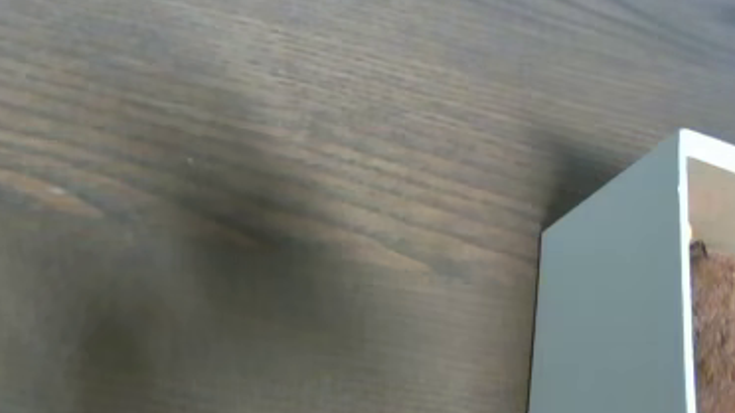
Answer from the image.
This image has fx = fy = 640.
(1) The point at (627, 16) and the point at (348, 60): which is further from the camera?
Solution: point at (627, 16)
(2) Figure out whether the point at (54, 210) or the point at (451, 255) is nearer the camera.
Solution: point at (54, 210)
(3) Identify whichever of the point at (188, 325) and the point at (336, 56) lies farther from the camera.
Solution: point at (336, 56)
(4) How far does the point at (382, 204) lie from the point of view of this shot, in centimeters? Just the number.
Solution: 33.8
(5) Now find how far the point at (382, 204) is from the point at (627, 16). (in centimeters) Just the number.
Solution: 25.8
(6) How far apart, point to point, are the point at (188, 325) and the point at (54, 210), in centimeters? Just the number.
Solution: 8.2
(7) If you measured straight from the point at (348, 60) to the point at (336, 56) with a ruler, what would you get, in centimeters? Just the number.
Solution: 0.7
